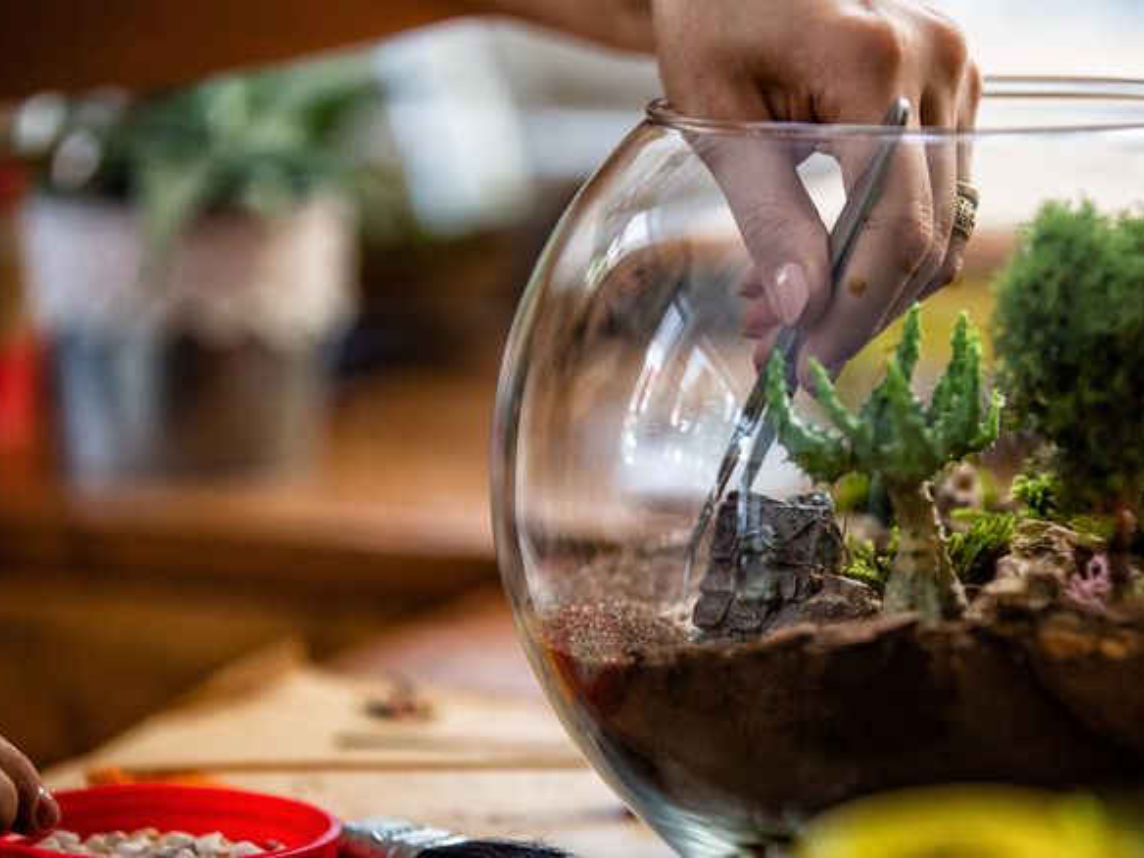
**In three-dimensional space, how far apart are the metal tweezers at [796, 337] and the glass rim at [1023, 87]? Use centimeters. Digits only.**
17.2

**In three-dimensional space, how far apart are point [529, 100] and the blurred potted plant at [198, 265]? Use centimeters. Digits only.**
63.5

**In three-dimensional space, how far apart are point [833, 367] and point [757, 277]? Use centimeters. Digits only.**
3.5

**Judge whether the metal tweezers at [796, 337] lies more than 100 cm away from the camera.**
no

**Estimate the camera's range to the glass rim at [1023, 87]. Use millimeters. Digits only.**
749

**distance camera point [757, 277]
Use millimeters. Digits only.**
628

